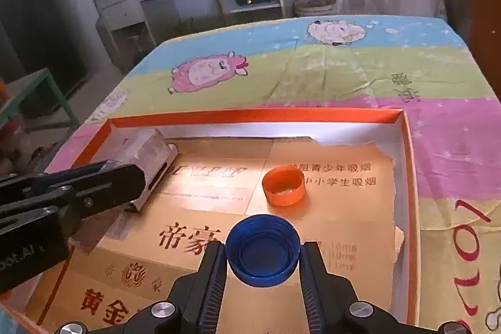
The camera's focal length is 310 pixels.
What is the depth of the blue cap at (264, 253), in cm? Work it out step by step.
True span ≈ 3.1 cm
Edge pixels: (255, 214), (273, 286)
Span in pixels = √((273 - 255)² + (286 - 214)²) = 74 px
Distance = focal length · true span / span in pixels = 310 · 3.1 / 74 = 13.0 cm
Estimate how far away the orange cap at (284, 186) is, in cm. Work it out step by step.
True span ≈ 3.0 cm
Edge pixels: (264, 192), (304, 181)
Span in pixels = √((304 - 264)² + (192 - 181)²) = 41 px
Distance = focal length · true span / span in pixels = 310 · 3.0 / 41 = 22.7 cm
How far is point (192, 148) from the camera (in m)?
0.290
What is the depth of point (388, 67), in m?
0.332
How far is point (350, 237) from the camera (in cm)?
19.0
